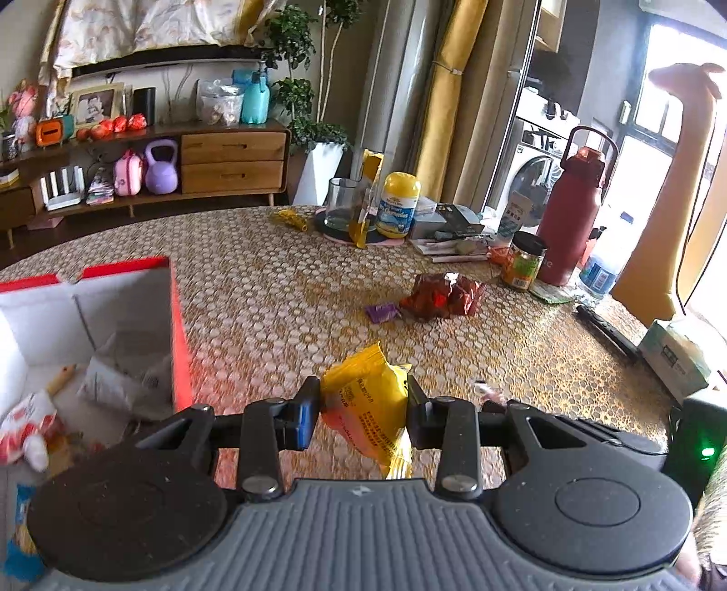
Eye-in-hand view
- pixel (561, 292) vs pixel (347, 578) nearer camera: pixel (347, 578)
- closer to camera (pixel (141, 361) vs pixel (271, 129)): pixel (141, 361)
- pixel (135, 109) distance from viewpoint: 1229 millimetres
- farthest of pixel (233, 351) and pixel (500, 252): pixel (500, 252)
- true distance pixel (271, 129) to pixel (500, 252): 1262 millimetres
